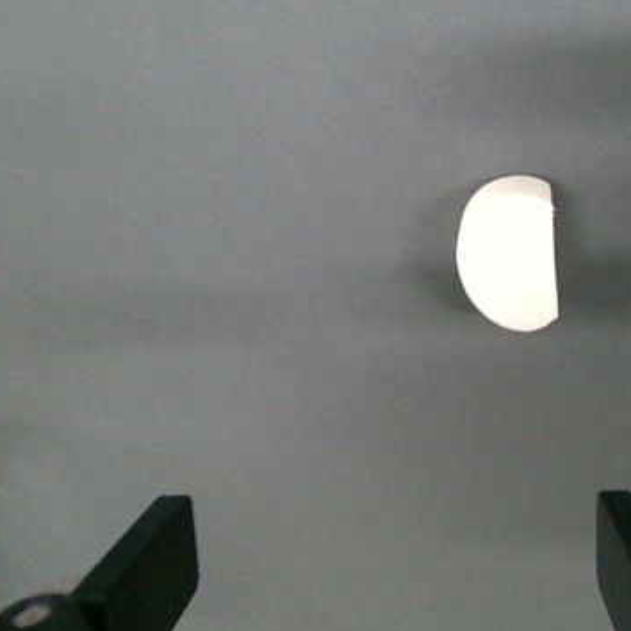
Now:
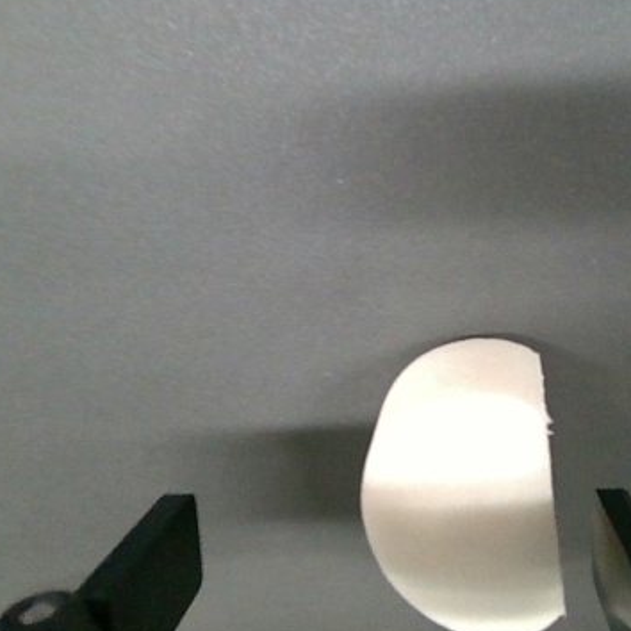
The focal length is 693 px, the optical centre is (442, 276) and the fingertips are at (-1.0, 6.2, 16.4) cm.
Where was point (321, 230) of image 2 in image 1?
[436, 117]
